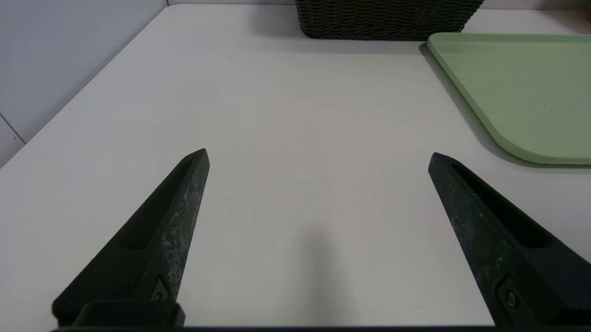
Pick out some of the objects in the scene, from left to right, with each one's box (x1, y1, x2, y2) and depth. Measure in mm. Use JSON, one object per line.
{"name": "black wicker basket", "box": [296, 0, 483, 41], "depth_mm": 412}
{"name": "green tray", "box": [428, 33, 591, 165], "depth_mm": 328}

